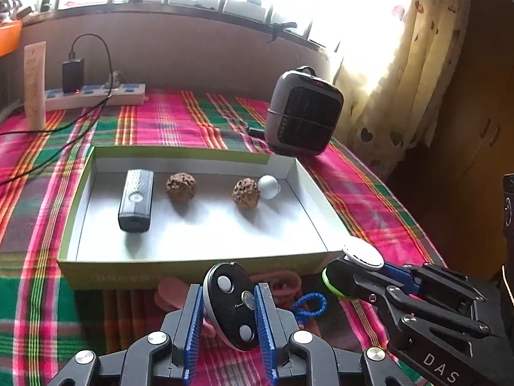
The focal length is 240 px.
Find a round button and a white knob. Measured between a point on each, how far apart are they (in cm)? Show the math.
Round button: pixel (135, 198), depth ≈ 19.4 cm
White knob: pixel (268, 186), depth ≈ 25.8 cm
Difference in the image plane ≈ 12.3 cm
Depth difference = 25.8 − 19.4 = 6.4 cm
Straight-line distance = √(difference in the image plane² + depth difference²) = √(12.3² + 6.4²) = 13.9 cm
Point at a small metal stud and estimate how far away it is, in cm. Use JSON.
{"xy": [249, 300], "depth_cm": 11.8}
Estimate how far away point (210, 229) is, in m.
0.221
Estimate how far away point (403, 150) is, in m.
0.767
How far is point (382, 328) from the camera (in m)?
0.188
